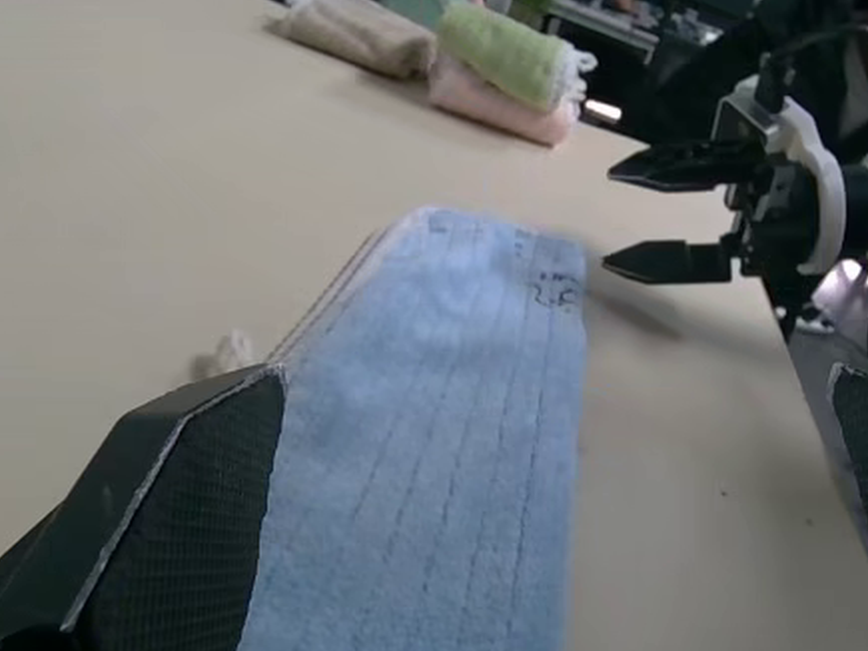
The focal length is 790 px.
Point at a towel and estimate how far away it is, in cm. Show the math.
Location: (457, 90)
Endpoints: (429, 75), (571, 129)
Size in the image = sqrt((571 - 429)^2 + (129 - 75)^2) = 152 px
Physical size: about 13.2 cm
Distance from the camera = focal length * physical size / size in the image = 790 * 13.2 / 152 = 68.6 cm
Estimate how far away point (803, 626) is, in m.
0.251
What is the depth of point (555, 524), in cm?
24.7
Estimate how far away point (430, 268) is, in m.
0.377
